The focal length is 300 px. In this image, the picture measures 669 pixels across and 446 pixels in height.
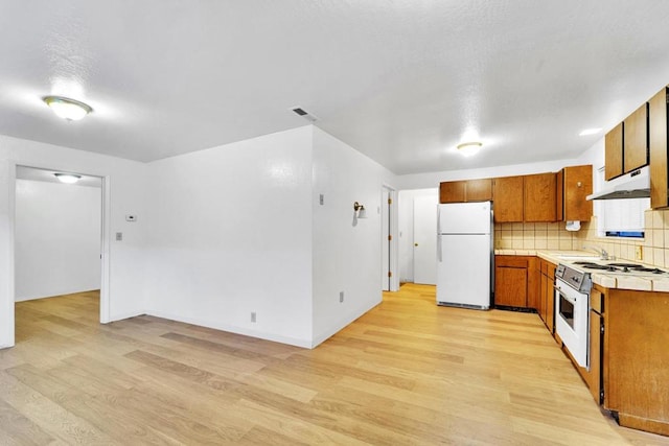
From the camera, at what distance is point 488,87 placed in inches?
88.4

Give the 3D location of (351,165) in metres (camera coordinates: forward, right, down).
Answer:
(3.91, 0.23, -0.75)

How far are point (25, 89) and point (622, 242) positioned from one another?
17.9 ft

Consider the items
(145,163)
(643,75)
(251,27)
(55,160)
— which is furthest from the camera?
(145,163)

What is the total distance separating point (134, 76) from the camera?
6.75 feet

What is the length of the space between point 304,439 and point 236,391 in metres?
0.78

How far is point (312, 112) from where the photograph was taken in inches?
106

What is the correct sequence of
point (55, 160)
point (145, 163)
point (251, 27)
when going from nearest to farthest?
point (251, 27) → point (55, 160) → point (145, 163)

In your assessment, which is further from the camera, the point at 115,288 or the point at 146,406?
the point at 115,288

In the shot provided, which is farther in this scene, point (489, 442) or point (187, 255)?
point (187, 255)

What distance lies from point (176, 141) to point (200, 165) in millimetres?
436

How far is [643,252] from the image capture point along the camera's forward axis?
2.68 m

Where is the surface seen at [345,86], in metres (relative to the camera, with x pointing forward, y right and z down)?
(2.21, 0.08, -1.01)

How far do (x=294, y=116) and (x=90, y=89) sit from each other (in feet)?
5.09

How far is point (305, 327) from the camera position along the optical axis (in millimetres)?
3074

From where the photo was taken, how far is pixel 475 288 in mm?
4512

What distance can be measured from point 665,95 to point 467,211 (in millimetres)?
2813

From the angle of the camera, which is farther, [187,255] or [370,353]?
[187,255]

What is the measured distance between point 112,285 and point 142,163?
1.80 metres

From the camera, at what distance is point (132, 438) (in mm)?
1789

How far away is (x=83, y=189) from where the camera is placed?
6219 mm

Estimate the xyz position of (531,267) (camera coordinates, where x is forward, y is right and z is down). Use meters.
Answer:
(4.24, 2.79, 0.64)

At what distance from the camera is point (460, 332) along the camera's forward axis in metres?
3.50
